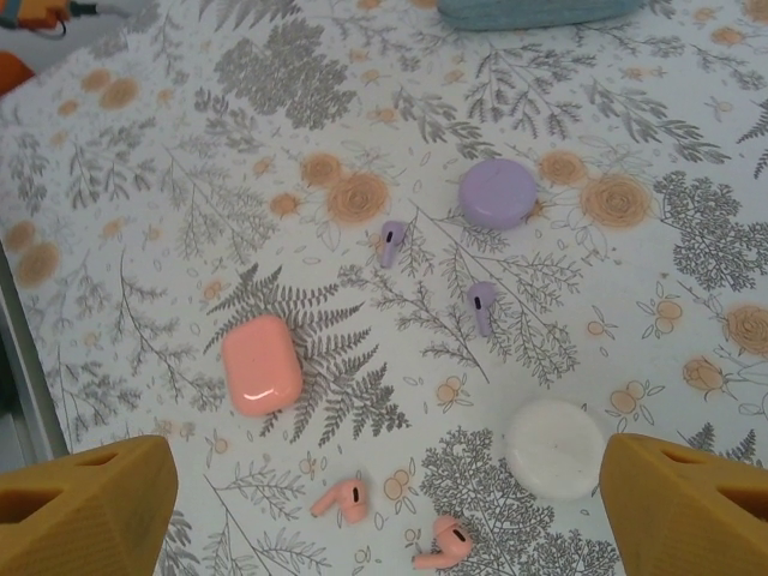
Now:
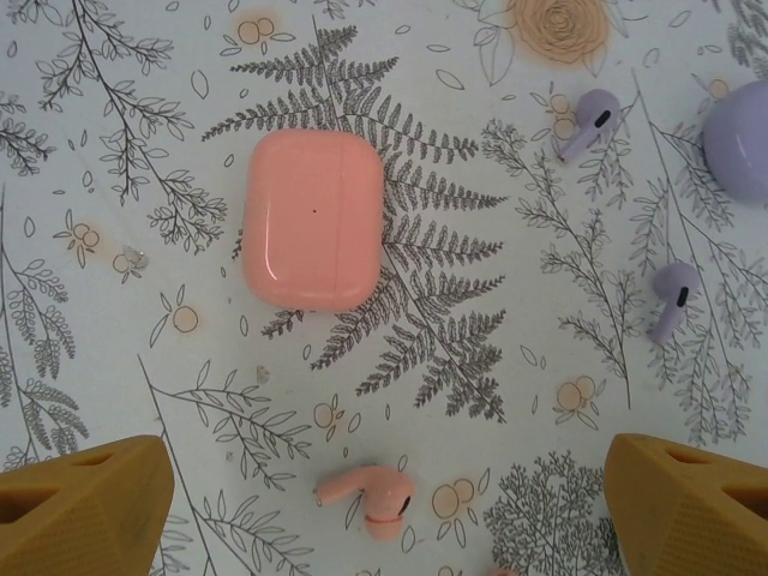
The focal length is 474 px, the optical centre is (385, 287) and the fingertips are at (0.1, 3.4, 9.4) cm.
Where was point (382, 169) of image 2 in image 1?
[290, 323]
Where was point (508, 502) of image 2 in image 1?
[432, 473]
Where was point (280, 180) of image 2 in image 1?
[235, 354]
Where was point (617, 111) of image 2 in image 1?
[402, 226]
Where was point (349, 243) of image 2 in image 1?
[277, 367]
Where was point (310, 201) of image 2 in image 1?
[250, 356]
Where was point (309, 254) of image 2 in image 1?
[259, 382]
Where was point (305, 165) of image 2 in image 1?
[243, 341]
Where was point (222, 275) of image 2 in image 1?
[232, 415]
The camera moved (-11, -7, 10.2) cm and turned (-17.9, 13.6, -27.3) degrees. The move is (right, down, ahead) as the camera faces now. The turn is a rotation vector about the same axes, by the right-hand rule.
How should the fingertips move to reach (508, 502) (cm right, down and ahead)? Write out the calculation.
Same point in image 1: (432, 473)
Lens distortion: small
With the camera's turn undone = (432, 473) rotated by (17.9, -13.6, 27.3) degrees = (270, 298)
Parallax in x = 270 - 508 = -238 px
Pixels from centre = 270 - 385 = -115 px
Depth = (focal length × move right - pixels from centre × move ahead) / parallax = (474 × (-11) - (-115) × 10.2) / (-238) = (-5214 - (-1173)) / (-238) = -4041 / (-238) = 17.0 cm
Right of the camera = (x - centre x) × depth / focal length = (508 - 385) × 17.0 / 474 = 4.4 cm
Down from the camera = (y - centre y) × depth / focal length = (502 - 287) × 17.0 / 474 = 7.7 cm
From the fingertips = (right, down, depth) - fingertips = (4.4, 7.7, 17.0) - (0.1, 3.4, 9.4) = (4.3, 4.3, 7.6) cm
If I closed now, would that point be between the fingertips? no
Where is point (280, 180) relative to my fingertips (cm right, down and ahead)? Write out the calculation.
Same point in image 1: (235, 354)
Lens distortion: small
With the camera's turn undone = (235, 354) rotated by (17.9, -13.6, 27.3) degrees = (116, 91)
Parallax in x = 116 - 280 = -164 px
Pixels from centre = 116 - 385 = -269 px
Depth = (focal length × move right - pixels from centre × move ahead) / parallax = (474 × (-11) - (-269) × 10.2) / (-164) = (-5214 - (-2743.8)) / (-164) = -2470.2 / (-164) = 15.1 cm
Right of the camera = (x - centre x) × depth / focal length = (280 - 385) × 15.1 / 474 = -3.3 cm
Down from the camera = (y - centre y) × depth / focal length = (180 - 287) × 15.1 / 474 = -3.4 cm
From the fingertips = (right, down, depth) - fingertips = (-3.3, -3.4, 15.1) - (0.1, 3.4, 9.4) = (-3.4, -6.8, 5.7) cm
If I closed now, would that point be between the fingertips? no
